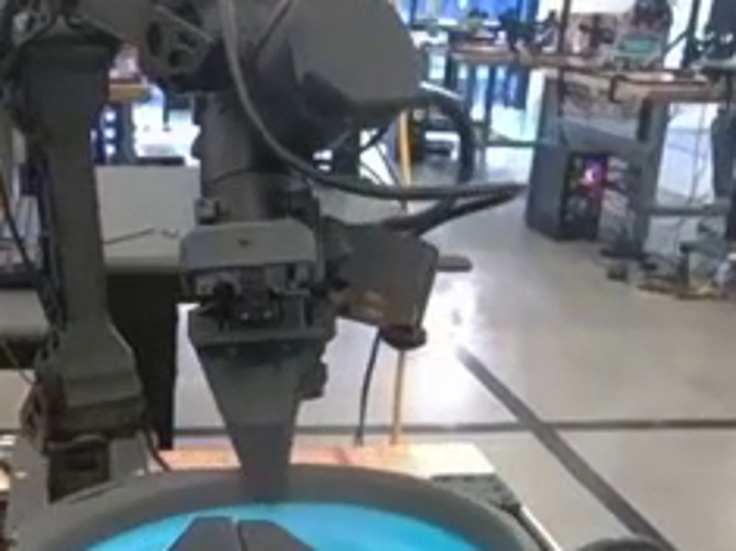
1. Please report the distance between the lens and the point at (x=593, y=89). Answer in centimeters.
549.6 centimeters
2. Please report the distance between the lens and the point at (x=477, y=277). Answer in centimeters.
477.3 centimeters
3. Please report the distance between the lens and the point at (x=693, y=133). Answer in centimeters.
537.1 centimeters
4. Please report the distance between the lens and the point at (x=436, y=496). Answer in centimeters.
43.4 centimeters
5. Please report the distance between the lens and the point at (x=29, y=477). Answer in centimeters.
80.7 centimeters
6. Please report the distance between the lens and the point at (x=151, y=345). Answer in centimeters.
115.6 centimeters
